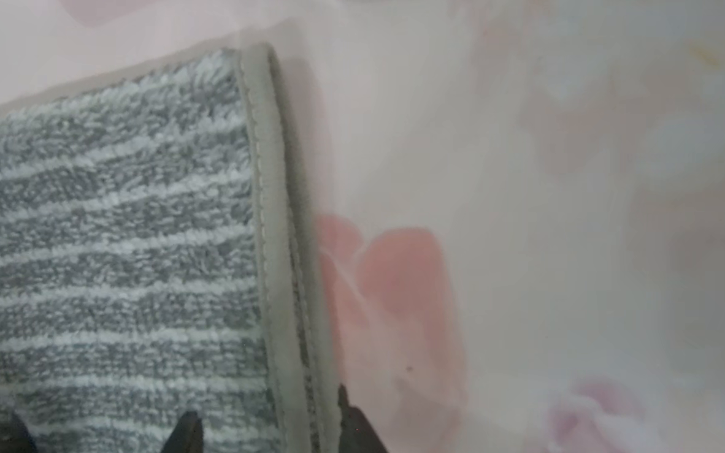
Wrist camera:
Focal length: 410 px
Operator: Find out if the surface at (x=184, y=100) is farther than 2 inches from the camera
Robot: yes
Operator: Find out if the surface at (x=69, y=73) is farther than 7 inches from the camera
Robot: no
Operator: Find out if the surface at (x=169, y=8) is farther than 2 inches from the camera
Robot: yes
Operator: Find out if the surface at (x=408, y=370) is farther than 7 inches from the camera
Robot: no
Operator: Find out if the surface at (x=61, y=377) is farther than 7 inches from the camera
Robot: no
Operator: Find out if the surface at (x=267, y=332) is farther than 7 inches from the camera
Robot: no
